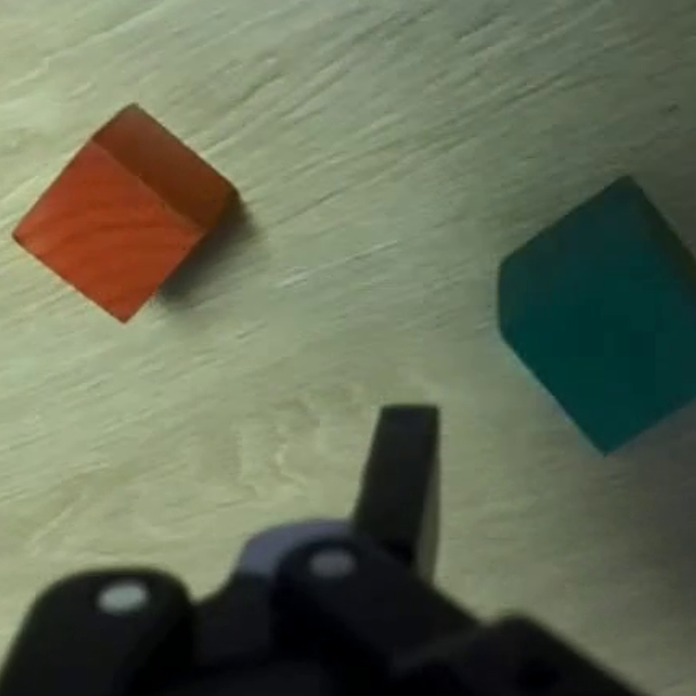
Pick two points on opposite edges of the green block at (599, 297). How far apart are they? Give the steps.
Real size ≈ 6.6 cm
Opposite edges: (549, 227), (679, 409)
Size in the image = sqrt((679 - 549)^2 + (409 - 227)^2) = 224 px
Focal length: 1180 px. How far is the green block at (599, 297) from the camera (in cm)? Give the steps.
Distance = focal length * real size / size in the image = 1180 * 6.6 / 224 = 34.8 cm
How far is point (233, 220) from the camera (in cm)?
35.8
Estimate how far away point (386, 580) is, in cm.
11.3
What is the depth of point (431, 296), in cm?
36.9
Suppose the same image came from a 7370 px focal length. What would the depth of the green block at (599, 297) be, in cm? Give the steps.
Distance = focal length * real size / size in the image = 7370 * 6.6 / 224 = 217.2 cm
